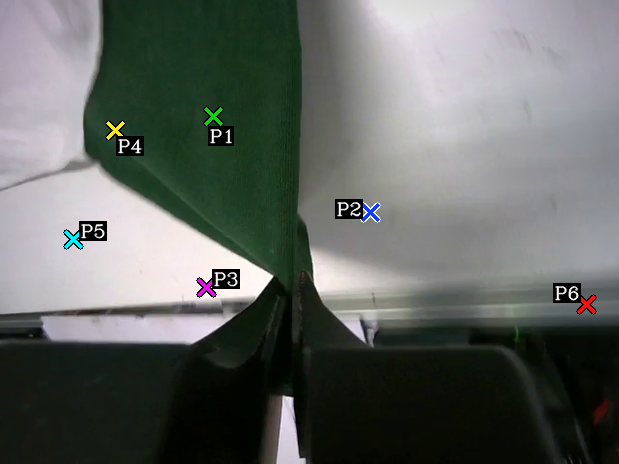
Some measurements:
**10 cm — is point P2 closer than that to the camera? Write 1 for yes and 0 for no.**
0

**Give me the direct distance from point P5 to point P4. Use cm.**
Approximately 14.3 cm.

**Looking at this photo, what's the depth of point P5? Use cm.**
Depth: 35.3 cm.

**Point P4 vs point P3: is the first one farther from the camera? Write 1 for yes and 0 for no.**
0

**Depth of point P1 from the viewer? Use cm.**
That's 23.1 cm.

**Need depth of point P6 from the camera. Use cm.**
I'd estimate 23.3 cm.

